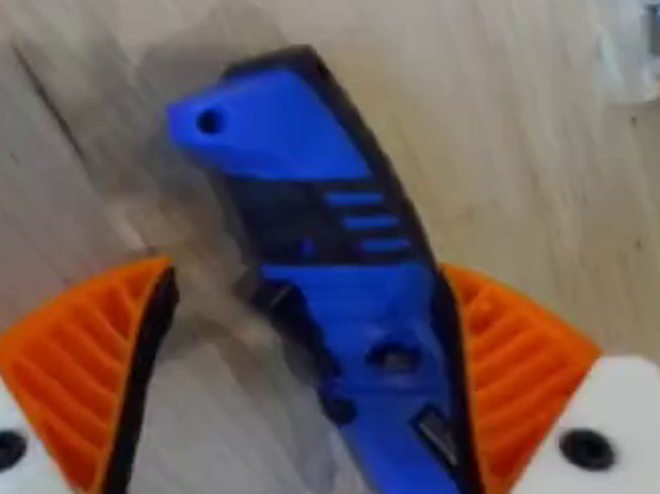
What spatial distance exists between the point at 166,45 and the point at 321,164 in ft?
0.18

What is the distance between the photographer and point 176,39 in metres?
0.20

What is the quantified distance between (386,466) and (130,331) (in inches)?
3.71

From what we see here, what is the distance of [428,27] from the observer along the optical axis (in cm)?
24.3

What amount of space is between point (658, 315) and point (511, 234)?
0.11m

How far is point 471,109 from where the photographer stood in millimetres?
260

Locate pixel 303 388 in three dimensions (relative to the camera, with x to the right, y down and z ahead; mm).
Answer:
(-9, 47, 242)

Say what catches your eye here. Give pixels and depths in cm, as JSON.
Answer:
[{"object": "blue screwdriver", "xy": [319, 226], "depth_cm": 19.2}]

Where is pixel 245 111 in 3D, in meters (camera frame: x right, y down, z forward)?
(-0.021, -0.033, 0.178)

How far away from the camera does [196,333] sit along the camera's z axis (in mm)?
217

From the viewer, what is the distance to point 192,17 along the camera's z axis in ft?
0.65

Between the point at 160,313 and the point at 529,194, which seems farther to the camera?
the point at 529,194

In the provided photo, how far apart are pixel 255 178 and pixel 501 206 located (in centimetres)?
12.1

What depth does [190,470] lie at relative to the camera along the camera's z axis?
0.22 m

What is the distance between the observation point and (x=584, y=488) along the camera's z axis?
0.435ft

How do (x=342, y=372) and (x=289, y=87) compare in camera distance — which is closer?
(x=289, y=87)

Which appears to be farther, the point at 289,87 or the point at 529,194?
the point at 529,194

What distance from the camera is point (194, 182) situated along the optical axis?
20.8 cm
